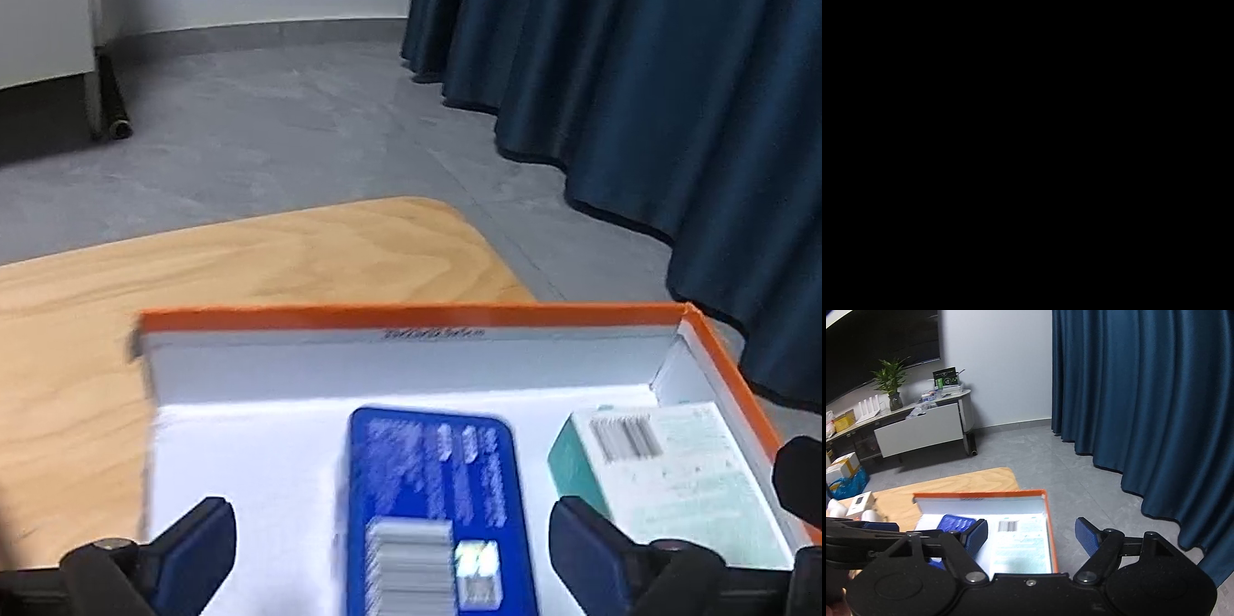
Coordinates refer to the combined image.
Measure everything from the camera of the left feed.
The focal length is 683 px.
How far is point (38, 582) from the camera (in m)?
0.090
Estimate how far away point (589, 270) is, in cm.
103.6
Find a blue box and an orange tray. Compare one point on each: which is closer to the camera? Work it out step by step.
Blue box: pixel (440, 537), depth ≈ 19.5 cm
Orange tray: pixel (424, 315), depth ≈ 24.8 cm
Comparison: 19.5 < 24.8
Closer to the camera: blue box
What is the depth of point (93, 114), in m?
1.072
